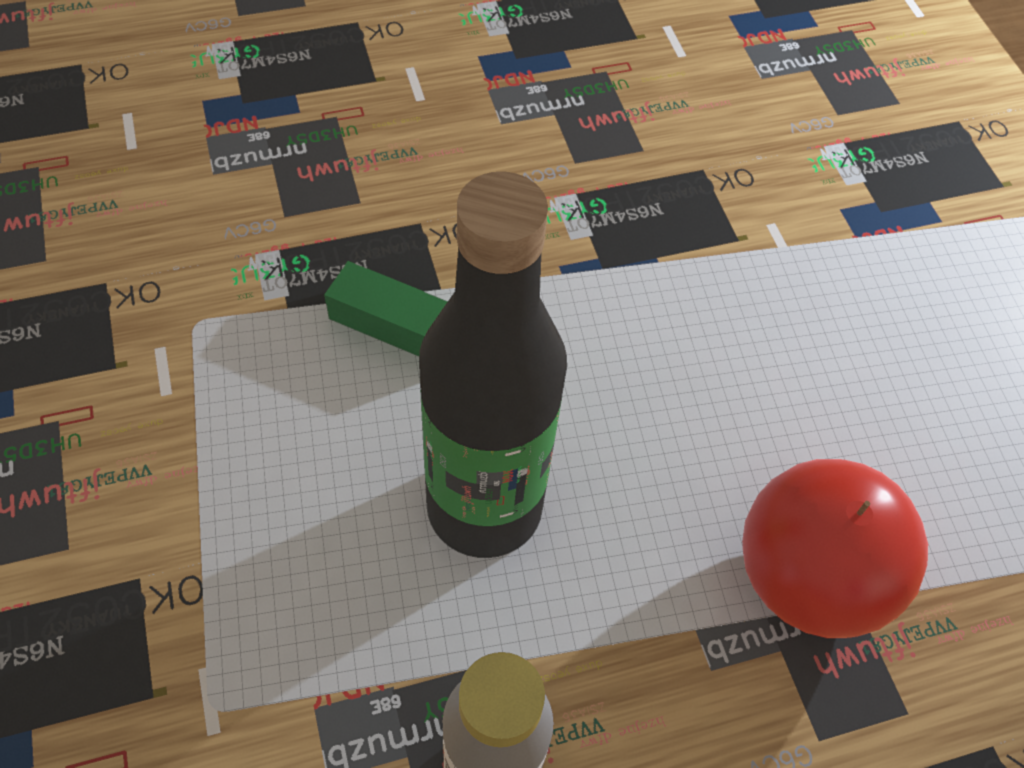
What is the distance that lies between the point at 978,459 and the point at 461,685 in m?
0.344

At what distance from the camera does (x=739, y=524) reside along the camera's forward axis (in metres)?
0.544

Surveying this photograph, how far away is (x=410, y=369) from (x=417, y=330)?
0.085ft

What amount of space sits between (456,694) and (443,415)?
10.7 centimetres

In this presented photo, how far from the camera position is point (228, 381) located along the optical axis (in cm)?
57.4

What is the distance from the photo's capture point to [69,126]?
26.22 inches

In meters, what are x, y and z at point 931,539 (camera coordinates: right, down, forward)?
(0.217, 0.080, 0.545)

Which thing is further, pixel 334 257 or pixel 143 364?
pixel 334 257

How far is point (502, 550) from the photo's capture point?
1.716ft

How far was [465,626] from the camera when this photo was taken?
0.509 m

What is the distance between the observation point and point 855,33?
74.7 centimetres

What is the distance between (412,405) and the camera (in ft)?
1.876

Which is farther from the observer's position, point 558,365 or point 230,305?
point 230,305

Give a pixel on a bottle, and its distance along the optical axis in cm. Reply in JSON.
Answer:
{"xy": [497, 716], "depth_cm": 36.3}

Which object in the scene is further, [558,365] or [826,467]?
[826,467]

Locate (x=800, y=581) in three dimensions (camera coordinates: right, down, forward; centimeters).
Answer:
(12.7, 8.7, 46.6)

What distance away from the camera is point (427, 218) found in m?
0.641

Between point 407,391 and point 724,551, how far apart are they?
0.617ft
